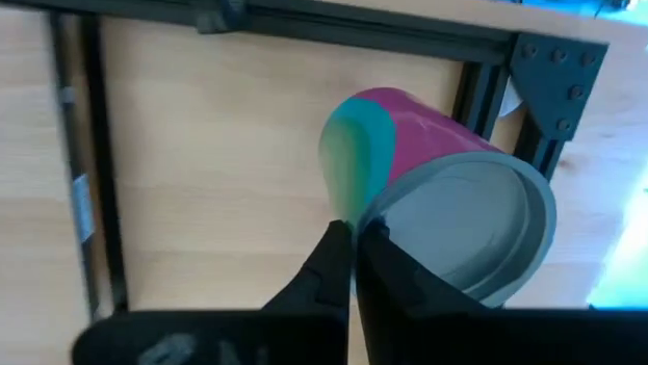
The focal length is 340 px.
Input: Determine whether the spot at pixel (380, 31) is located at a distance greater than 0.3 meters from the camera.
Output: no
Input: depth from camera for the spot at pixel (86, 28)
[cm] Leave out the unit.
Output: 16.6
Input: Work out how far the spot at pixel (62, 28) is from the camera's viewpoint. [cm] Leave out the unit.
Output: 15.7
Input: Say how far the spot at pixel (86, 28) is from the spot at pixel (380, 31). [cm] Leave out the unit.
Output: 15.6
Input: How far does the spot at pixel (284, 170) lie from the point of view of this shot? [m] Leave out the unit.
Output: 0.231
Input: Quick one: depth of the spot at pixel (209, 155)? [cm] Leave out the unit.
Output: 22.1
